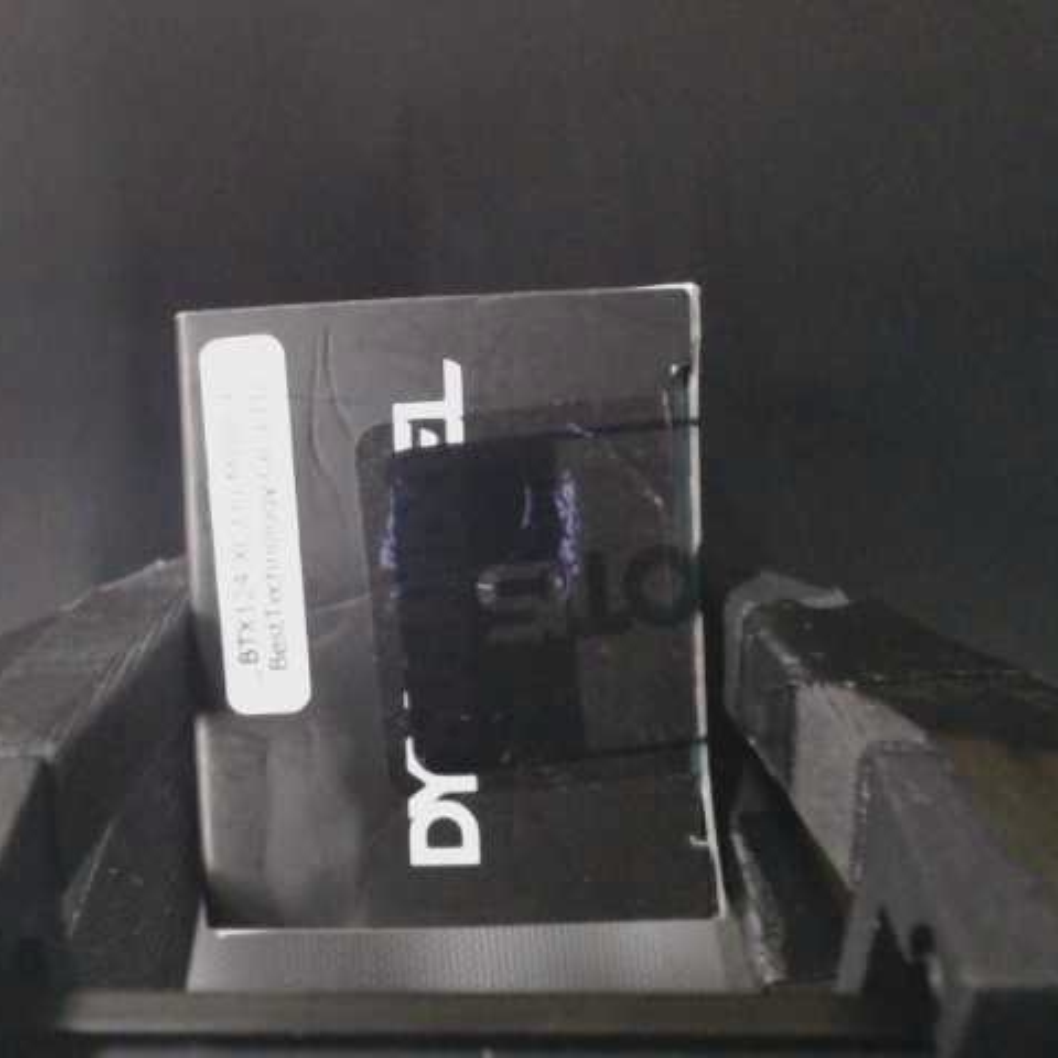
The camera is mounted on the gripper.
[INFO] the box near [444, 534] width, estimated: 4.5 cm
